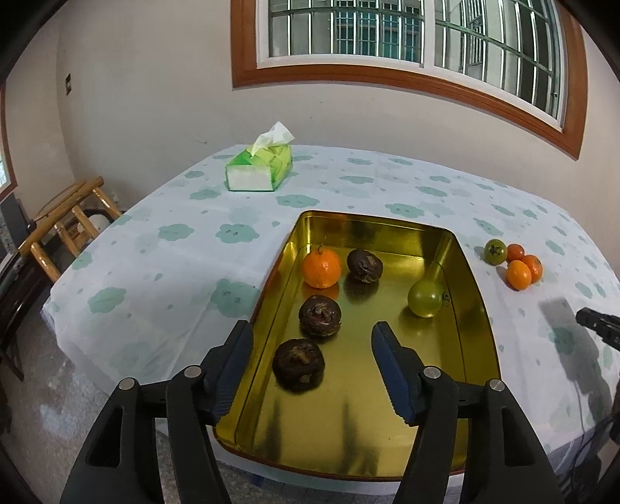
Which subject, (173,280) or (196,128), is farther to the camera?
(196,128)

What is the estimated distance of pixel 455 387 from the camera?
0.205 feet

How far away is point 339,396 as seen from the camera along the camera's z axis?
0.516ft

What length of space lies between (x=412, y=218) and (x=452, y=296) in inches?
6.58

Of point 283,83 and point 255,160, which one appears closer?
point 255,160

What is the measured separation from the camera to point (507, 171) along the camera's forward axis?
0.648 metres

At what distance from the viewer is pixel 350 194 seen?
40.3 cm

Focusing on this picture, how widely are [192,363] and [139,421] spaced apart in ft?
0.458

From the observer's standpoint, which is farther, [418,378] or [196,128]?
[196,128]

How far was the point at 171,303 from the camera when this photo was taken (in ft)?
0.722

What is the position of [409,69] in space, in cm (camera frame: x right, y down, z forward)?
(35.2, -69.2, 59.1)

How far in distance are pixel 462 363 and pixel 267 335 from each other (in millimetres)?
174

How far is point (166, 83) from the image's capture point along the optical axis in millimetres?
759

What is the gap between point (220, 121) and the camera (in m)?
0.863

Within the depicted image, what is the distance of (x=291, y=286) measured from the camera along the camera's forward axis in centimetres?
23.7

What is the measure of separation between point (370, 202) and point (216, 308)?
28.8 centimetres

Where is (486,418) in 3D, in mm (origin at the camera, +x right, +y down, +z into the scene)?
(56, 50, 48)
